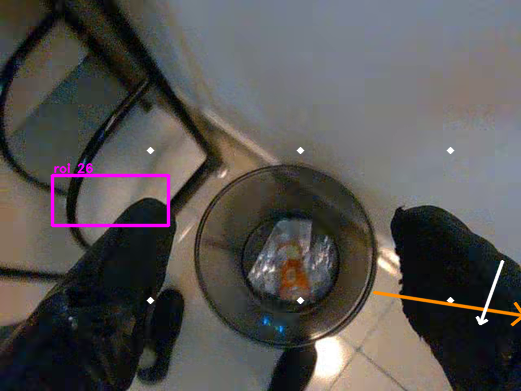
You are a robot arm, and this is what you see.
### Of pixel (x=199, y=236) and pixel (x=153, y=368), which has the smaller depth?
pixel (x=199, y=236)

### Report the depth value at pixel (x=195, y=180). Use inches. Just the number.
27.5

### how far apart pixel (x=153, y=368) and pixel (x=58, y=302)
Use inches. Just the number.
27.1

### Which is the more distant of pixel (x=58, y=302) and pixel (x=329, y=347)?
pixel (x=329, y=347)

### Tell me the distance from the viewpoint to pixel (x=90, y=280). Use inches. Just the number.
2.5

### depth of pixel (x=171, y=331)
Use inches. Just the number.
25.7

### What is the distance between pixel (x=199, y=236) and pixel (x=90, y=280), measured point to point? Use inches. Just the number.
17.9

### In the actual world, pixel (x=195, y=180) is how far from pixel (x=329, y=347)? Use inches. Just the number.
16.5

